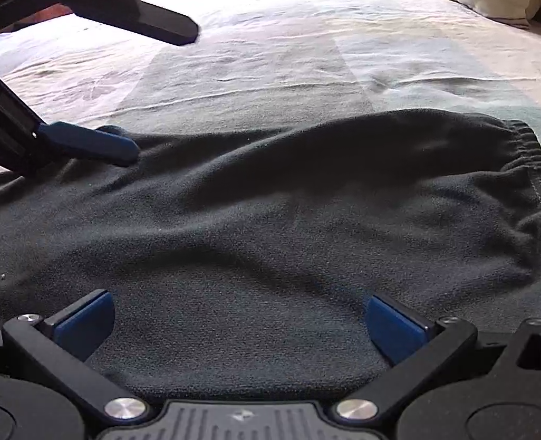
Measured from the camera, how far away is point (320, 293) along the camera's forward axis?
0.554 feet

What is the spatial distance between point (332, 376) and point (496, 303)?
80 mm

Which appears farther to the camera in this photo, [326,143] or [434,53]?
[434,53]

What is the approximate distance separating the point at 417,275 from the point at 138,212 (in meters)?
0.155

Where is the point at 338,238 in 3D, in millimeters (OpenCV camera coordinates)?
(34, 9, 192)

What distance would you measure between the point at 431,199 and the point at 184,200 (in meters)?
0.140

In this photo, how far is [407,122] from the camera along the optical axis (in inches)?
9.31

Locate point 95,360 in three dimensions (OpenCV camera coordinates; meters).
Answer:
(-0.072, 0.059, 0.146)

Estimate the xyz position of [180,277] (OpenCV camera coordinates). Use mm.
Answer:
(-42, 27, 180)

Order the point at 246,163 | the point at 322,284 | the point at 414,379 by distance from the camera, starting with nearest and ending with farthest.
the point at 414,379, the point at 322,284, the point at 246,163

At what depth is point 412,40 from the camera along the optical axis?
0.458m

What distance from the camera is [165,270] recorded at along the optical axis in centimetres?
18.3

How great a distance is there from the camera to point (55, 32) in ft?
2.874

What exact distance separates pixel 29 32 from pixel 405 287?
144.9cm

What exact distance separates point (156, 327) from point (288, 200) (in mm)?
100

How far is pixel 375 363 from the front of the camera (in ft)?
0.461

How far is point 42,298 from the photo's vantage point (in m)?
0.170

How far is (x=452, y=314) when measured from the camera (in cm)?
15.0

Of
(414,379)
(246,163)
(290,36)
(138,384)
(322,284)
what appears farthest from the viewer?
(290,36)

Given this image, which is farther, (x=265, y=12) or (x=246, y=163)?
(x=265, y=12)

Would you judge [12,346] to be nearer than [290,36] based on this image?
Yes

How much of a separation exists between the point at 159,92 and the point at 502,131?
12.73 inches

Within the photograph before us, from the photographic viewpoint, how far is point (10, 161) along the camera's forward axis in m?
0.171
